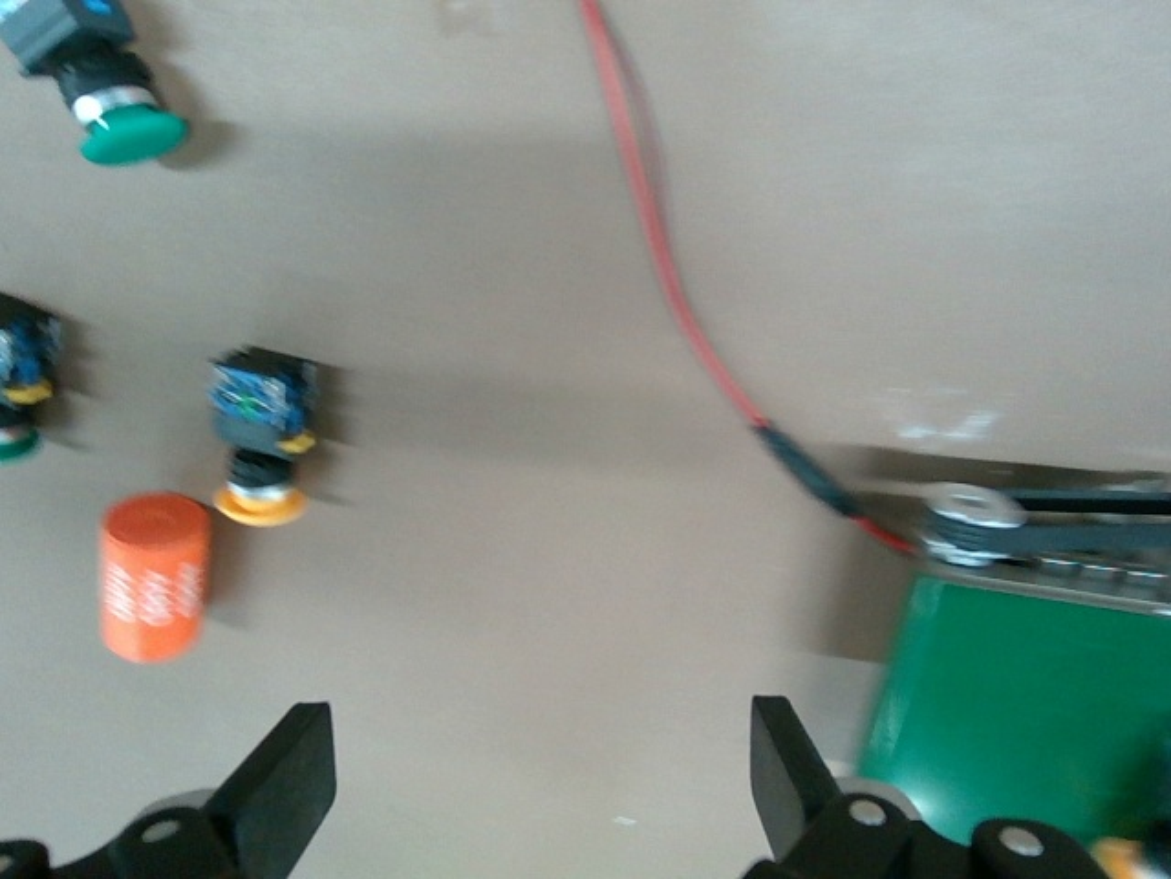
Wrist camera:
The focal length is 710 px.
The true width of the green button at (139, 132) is 2.0 centimeters.
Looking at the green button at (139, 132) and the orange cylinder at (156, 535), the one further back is the orange cylinder.
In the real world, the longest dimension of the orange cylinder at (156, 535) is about 9.2 centimeters.
